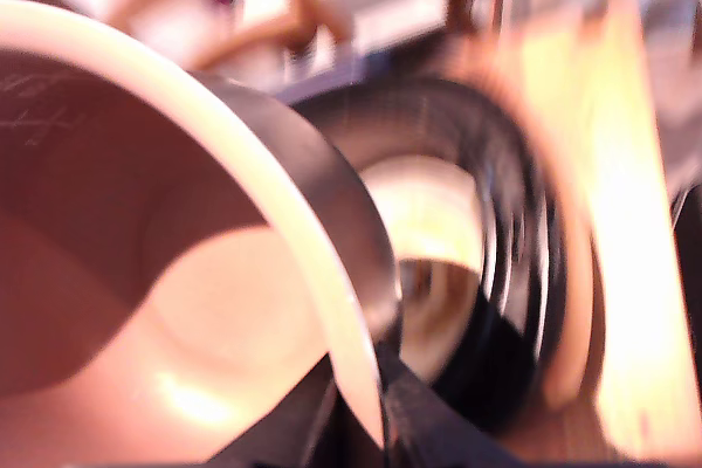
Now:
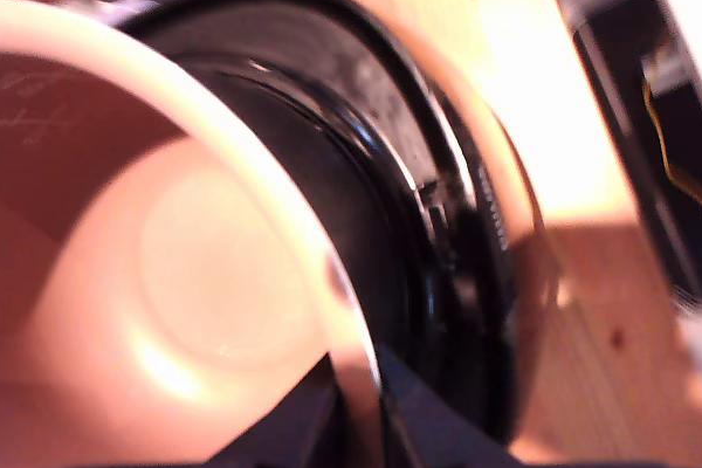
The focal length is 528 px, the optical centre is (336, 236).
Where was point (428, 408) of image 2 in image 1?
on the gripper
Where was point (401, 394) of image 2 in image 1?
on the gripper
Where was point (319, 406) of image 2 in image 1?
on the gripper
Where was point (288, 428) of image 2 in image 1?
on the gripper
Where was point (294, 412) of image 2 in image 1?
on the gripper
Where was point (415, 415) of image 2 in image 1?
on the gripper
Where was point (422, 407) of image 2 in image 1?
on the gripper
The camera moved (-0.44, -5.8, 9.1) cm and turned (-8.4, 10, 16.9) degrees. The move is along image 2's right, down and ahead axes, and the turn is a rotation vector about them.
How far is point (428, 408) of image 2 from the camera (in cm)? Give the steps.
Match in image 1: it moves with the camera, so can't triangulate
Estimated depth ≈ 9.5 cm
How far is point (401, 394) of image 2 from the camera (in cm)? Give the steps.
Match in image 1: it moves with the camera, so can't triangulate
Estimated depth ≈ 10.2 cm
